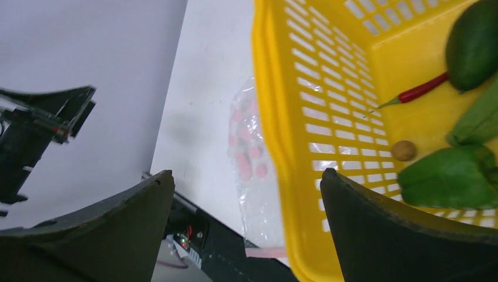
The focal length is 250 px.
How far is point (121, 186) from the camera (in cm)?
84.3
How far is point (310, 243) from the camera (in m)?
0.170
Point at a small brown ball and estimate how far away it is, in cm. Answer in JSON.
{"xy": [404, 150], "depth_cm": 32.4}
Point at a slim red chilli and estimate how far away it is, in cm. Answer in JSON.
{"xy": [420, 91], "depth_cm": 32.9}
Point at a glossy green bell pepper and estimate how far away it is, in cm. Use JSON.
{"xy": [452, 176], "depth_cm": 25.7}
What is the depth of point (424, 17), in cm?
33.7
